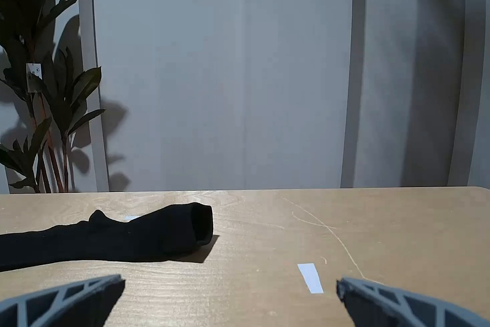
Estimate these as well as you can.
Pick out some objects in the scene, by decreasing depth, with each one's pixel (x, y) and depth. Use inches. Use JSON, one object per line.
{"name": "green leafy plant", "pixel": [71, 91], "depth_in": 57.9}
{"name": "white paper piece", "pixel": [308, 271], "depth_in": 10.9}

